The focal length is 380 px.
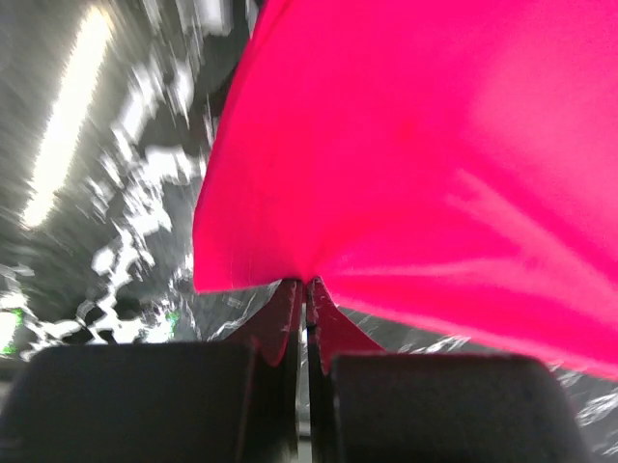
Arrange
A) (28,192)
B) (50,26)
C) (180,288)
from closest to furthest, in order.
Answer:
(50,26), (28,192), (180,288)

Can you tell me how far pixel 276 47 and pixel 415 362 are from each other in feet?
0.592

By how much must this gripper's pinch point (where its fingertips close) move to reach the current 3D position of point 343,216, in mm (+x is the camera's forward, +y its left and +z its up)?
(69, -21, 30)

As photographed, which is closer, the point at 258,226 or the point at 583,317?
the point at 258,226

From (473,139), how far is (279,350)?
0.633 feet

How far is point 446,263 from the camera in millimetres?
245

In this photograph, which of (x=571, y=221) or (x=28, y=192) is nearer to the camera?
(x=28, y=192)

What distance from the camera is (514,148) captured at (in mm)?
224

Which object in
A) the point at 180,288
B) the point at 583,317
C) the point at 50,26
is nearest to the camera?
the point at 50,26

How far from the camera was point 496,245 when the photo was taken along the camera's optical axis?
0.248 m

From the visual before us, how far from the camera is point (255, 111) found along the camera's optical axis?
19.2 cm

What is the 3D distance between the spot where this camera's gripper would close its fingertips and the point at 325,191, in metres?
0.077

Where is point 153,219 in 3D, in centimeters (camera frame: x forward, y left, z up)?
(20.7, 8.7, 0.9)

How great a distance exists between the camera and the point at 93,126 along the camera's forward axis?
0.178 meters

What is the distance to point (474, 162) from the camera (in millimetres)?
224

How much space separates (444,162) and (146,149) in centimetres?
16.5

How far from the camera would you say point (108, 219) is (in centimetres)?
20.0

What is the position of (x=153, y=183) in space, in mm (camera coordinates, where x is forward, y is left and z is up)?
(198, 83, 27)

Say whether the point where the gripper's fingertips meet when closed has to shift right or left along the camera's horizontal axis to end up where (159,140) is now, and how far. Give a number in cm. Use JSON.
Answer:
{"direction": "left", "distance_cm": 7.4}

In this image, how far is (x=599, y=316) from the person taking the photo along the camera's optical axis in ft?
0.941

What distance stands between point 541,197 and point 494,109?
7.0 centimetres

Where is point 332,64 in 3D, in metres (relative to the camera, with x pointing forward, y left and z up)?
(0.188, -0.011, 0.086)

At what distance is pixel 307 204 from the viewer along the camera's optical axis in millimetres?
213

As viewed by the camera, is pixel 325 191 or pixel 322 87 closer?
pixel 322 87

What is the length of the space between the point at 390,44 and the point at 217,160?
10.7 cm

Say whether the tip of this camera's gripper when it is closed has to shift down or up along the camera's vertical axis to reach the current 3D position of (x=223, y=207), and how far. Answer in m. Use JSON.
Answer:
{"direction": "up", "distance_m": 0.035}

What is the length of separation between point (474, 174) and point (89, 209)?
21.9 cm
